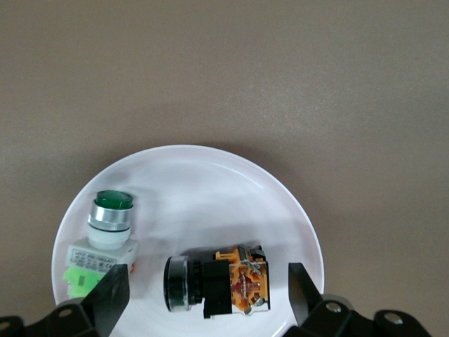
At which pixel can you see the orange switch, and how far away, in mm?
(223, 281), 176 millimeters
